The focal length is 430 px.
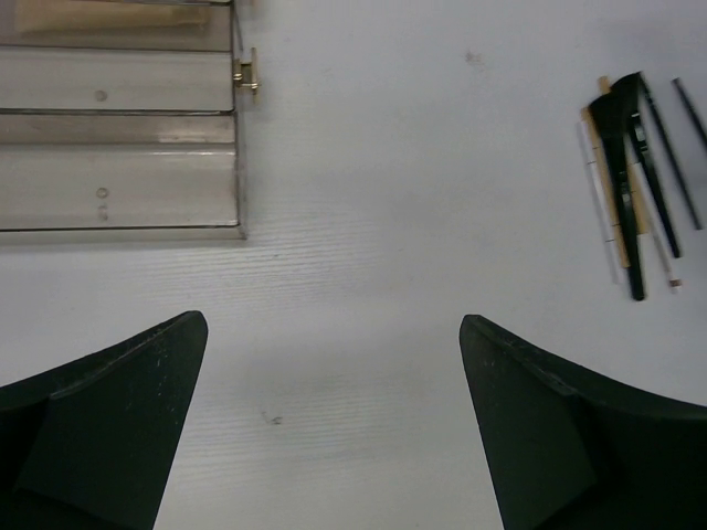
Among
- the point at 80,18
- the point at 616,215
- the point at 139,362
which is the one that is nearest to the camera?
the point at 139,362

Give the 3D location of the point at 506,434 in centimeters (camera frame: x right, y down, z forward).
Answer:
(3.9, 4.1, 10.7)

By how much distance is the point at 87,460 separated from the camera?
0.083 meters

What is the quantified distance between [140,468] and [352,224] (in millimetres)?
274

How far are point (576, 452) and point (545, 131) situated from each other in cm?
37.8

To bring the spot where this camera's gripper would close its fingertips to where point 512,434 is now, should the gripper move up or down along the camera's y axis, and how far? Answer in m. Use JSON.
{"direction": "down", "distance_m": 0.023}

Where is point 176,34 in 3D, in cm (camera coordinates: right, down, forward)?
(-13.6, -18.6, 33.6)

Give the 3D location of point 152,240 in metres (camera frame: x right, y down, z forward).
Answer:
(-0.153, -0.025, 0.334)

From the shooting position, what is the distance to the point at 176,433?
12.6cm

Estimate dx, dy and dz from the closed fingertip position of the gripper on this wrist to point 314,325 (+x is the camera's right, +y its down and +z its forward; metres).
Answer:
(-0.022, 0.026, 0.197)

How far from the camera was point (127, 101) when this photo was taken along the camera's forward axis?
0.340m

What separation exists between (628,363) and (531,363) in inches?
14.14

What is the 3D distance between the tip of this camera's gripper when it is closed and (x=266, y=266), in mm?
206

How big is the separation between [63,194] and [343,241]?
218 mm

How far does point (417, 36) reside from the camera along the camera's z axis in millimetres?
380

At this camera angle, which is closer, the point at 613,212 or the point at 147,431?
the point at 147,431

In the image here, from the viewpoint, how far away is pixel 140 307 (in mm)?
330

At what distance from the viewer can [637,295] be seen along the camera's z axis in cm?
38.3

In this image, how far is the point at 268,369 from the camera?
33.9cm

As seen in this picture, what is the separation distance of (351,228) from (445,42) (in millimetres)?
191

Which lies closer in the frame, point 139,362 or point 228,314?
point 139,362

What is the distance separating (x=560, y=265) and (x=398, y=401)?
0.613 ft

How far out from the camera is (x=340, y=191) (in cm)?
35.9

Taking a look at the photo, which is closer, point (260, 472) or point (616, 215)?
point (260, 472)

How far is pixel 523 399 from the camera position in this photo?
0.097m

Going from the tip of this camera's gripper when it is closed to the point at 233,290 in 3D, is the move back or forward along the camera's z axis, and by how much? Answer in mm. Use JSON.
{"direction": "forward", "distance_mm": 191}

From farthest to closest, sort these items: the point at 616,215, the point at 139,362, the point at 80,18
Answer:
the point at 616,215
the point at 80,18
the point at 139,362
